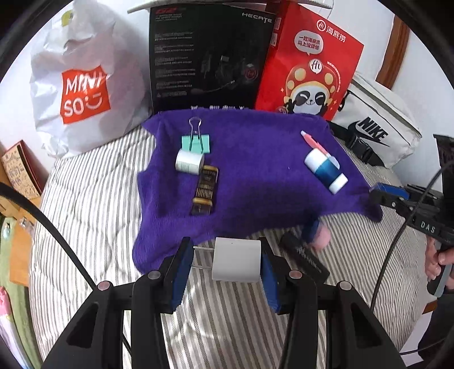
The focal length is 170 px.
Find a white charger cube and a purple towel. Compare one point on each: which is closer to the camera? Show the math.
White charger cube: at (237, 258), depth: about 9.8 cm
Purple towel: at (267, 187), depth: about 23.4 cm
Depths: 9.8 < 23.4
Closer to the camera: white charger cube
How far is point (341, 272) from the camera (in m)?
0.178
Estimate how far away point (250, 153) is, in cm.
26.9
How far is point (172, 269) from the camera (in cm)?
8.2
